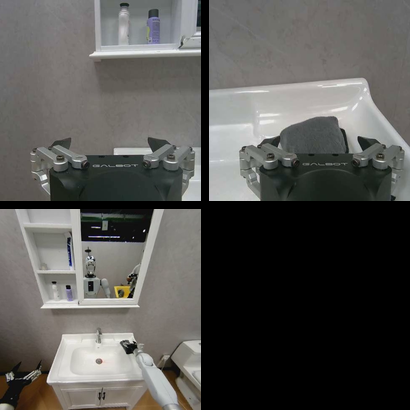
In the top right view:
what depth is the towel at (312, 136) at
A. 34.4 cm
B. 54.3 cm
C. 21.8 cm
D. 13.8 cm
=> C. 21.8 cm
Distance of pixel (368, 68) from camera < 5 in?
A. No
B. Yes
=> A. No
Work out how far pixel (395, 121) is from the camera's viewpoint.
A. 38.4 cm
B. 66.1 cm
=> A. 38.4 cm
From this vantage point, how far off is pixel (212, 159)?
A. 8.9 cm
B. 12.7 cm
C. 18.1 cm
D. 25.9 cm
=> D. 25.9 cm
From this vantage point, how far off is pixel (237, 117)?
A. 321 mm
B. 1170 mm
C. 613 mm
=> A. 321 mm
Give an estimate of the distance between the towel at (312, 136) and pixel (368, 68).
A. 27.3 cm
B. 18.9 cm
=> B. 18.9 cm
